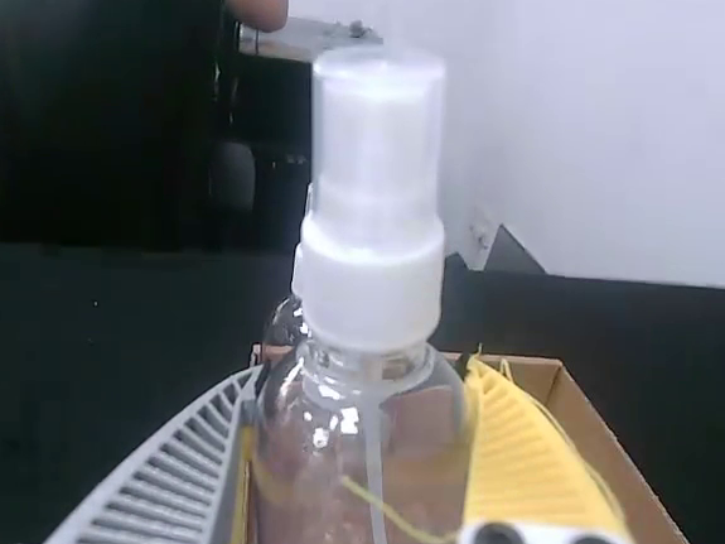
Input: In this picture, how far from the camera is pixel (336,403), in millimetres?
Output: 99 millimetres
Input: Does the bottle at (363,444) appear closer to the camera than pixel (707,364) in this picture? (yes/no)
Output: Yes
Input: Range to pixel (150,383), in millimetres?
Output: 310 millimetres
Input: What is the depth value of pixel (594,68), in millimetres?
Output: 1031 millimetres
